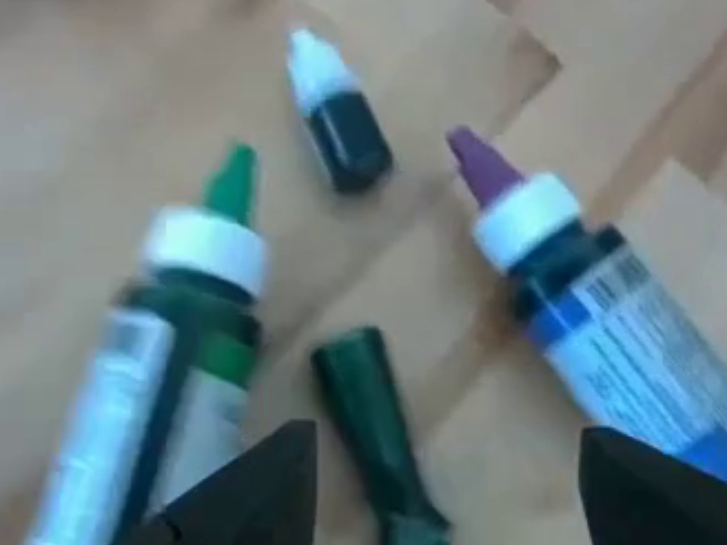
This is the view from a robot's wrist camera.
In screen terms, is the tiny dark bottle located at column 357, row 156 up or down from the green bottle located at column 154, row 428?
up

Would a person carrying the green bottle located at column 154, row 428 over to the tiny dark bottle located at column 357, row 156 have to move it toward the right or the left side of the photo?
right

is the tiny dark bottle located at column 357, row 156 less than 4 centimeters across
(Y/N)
Y

